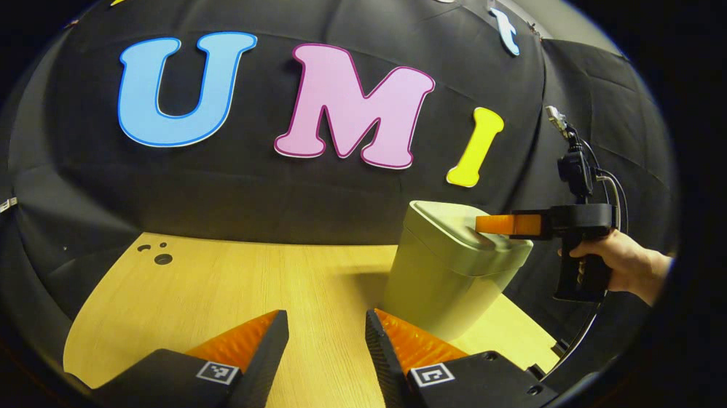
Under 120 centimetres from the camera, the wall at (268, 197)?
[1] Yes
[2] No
[1] Yes
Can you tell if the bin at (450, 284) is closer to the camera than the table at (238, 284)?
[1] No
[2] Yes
[2] Yes
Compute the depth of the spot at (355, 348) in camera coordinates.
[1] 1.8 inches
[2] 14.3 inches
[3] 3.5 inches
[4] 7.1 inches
[2] 14.3 inches
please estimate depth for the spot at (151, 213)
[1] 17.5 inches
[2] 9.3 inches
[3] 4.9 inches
[1] 17.5 inches
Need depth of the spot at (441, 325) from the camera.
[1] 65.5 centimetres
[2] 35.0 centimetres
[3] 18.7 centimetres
[2] 35.0 centimetres
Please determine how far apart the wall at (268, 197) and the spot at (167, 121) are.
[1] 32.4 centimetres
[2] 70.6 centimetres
[1] 32.4 centimetres
